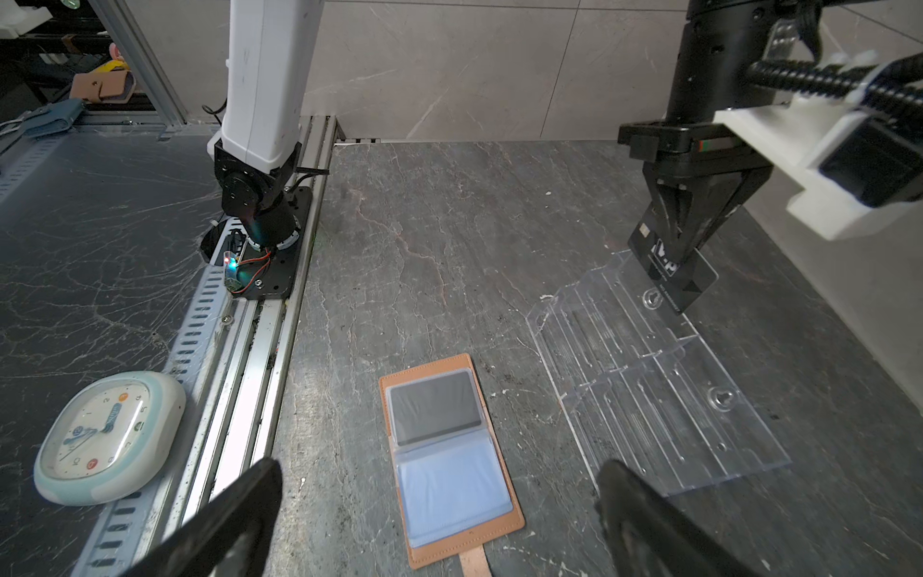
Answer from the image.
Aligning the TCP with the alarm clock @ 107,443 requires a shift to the left.
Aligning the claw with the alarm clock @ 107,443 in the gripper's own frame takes 28.8 cm left and 15.2 cm down.
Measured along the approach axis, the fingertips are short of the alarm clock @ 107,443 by 13.5 cm.
